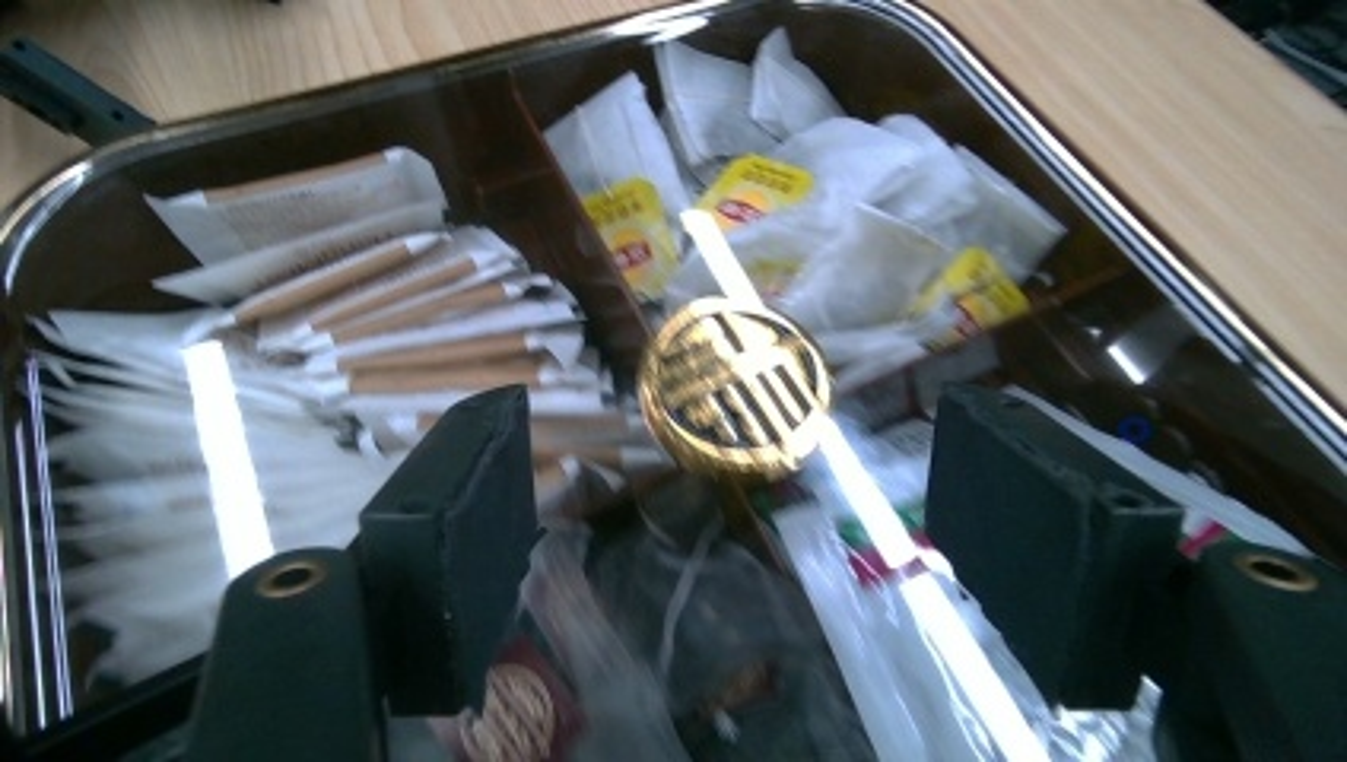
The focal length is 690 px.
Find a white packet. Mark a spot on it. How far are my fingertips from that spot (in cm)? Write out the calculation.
Where the fingertips would meet: pixel (726, 421), depth ≈ 11.2 cm
White packet: pixel (227, 220), depth ≈ 17.1 cm
Ahead = object depth − fingertip depth = 17.1 − 11.2 = 5.9 cm
Right of the fingertips ≈ -11.9 cm
Down from the fingertips ≈ -4.6 cm
Total distance = √(ahead² + right² + down²) = √(5.9² + (-11.9)² + (-4.6)²) = 14.1 cm
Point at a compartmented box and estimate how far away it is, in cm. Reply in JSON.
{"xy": [1126, 347], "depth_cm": 18.6}
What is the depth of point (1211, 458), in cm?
17.7
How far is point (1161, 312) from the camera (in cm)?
17.5
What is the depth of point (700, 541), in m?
0.134
